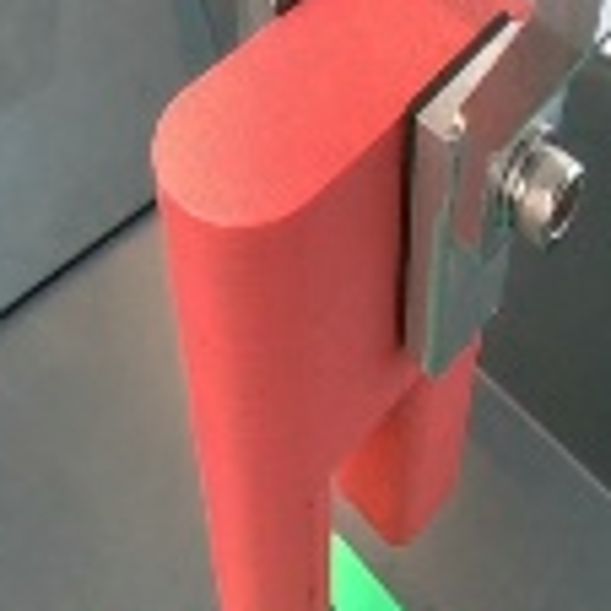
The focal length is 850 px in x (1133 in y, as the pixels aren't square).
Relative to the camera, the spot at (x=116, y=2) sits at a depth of 0.559 m.
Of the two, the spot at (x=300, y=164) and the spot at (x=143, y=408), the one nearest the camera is the spot at (x=300, y=164).
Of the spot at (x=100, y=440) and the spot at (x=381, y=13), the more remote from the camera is the spot at (x=100, y=440).
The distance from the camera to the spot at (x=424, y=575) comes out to 0.419 m.
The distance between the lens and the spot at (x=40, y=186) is 0.541 m.
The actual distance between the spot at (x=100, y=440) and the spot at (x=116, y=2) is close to 0.218 m.
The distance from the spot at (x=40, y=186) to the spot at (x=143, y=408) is 0.135 m.
